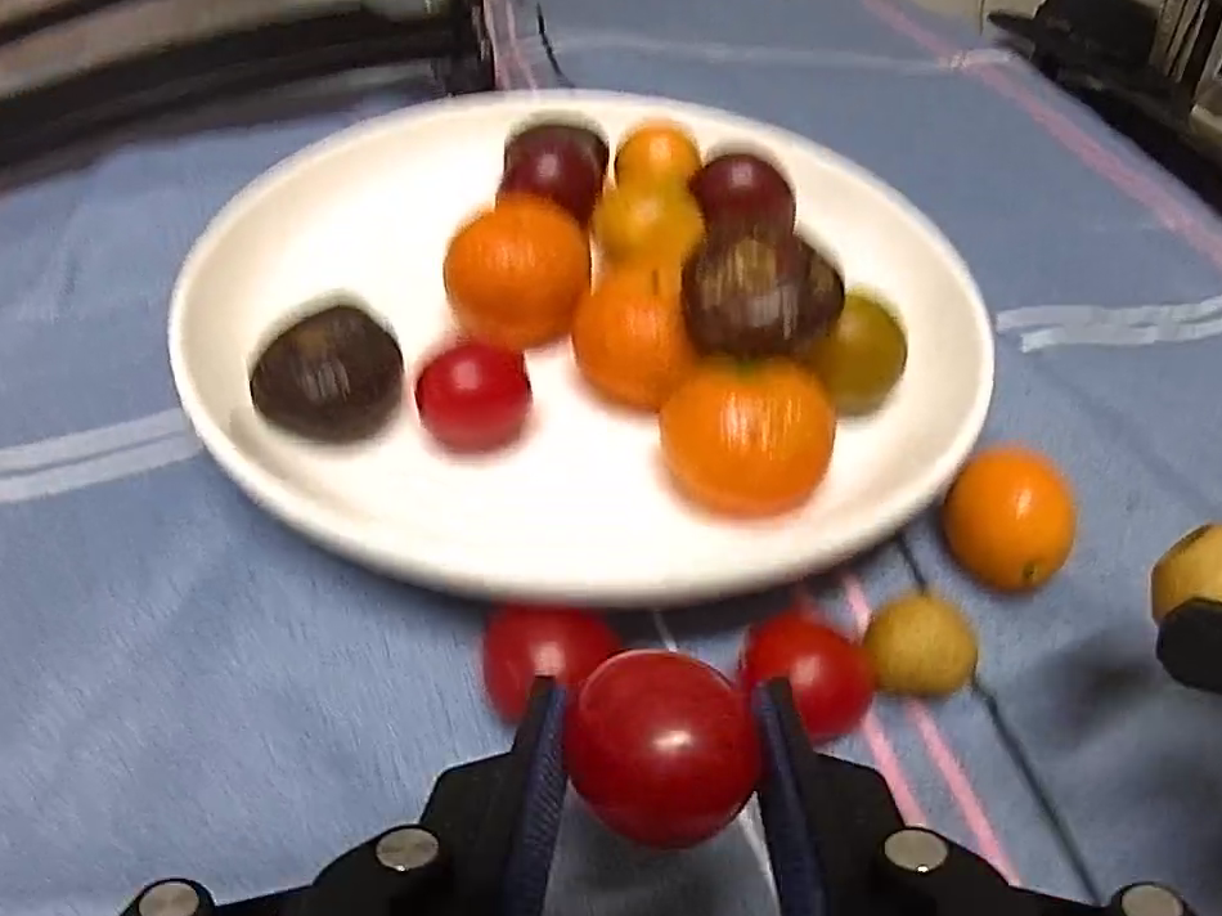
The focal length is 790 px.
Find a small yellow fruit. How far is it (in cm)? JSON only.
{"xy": [921, 646], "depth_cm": 17.3}
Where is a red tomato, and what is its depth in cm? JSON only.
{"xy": [664, 749], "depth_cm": 10.4}
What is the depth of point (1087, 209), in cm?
38.1
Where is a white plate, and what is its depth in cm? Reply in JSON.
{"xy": [413, 511], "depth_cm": 19.3}
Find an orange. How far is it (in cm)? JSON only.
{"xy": [1011, 517], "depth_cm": 19.0}
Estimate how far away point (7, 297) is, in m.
0.246
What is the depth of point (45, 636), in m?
0.162
